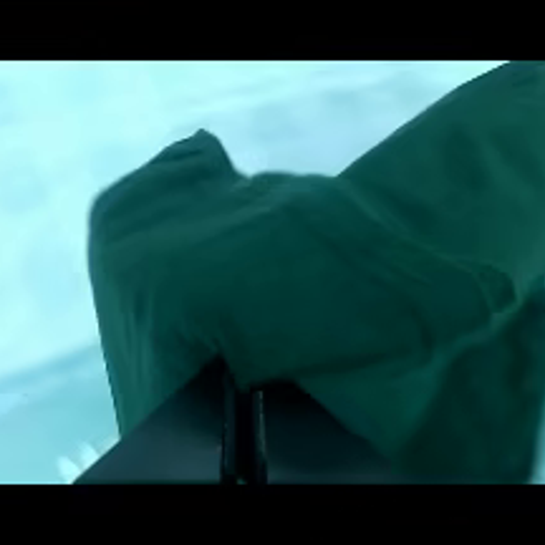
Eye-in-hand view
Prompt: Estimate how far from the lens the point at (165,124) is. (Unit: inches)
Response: 20.9

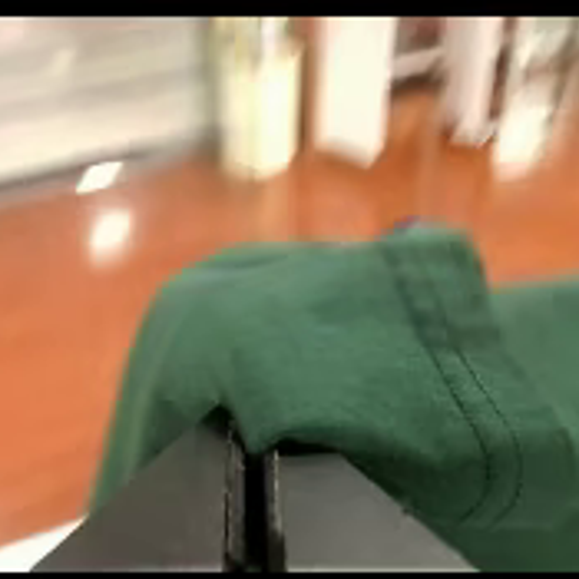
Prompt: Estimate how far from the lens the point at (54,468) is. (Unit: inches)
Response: 36.8

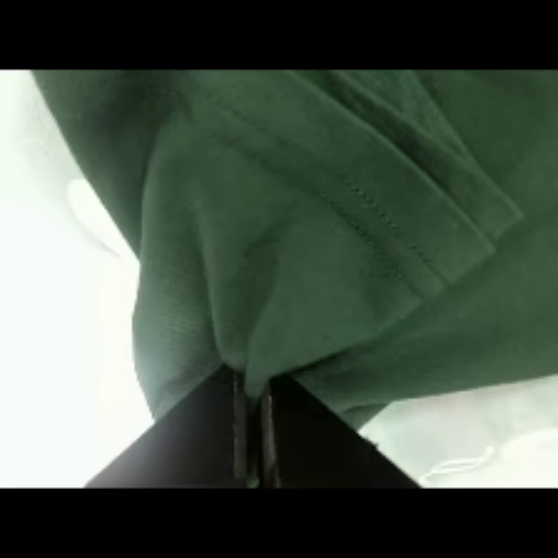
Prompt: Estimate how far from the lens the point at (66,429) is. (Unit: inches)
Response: 8.7

